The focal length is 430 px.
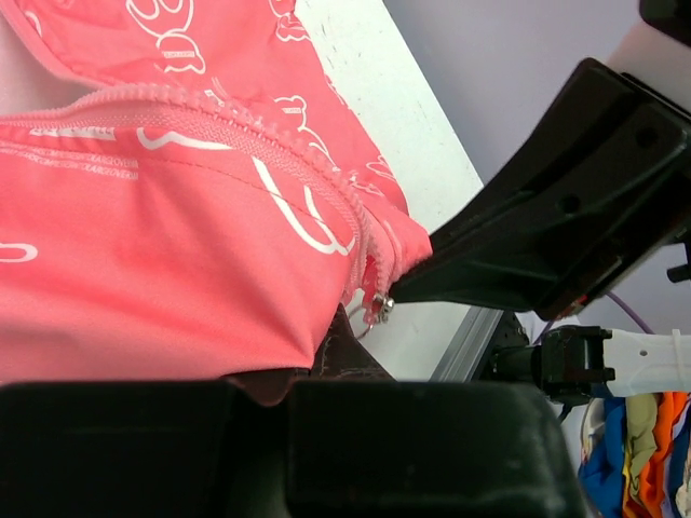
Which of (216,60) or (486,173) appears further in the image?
(486,173)

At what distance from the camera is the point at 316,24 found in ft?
1.64

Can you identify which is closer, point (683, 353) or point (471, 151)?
point (683, 353)

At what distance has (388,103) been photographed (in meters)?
0.56

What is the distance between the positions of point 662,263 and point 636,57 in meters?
0.66

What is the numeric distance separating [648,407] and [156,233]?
0.80 m

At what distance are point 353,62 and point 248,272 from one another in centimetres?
49.8

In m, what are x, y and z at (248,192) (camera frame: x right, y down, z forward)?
(-0.024, -0.019, 0.116)

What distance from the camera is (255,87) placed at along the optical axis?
1.067 ft

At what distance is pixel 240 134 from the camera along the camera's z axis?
0.389ft

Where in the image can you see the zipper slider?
(374, 311)

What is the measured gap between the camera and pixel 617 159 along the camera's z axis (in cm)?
15.5

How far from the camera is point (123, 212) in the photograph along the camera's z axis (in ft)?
0.37

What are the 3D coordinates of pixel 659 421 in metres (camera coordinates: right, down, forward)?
(0.490, 0.241, 0.638)

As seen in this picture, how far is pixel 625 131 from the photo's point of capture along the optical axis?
0.15 m

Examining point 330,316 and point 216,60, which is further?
point 216,60

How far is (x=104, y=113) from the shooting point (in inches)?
4.77

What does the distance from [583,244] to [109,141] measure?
18.2cm
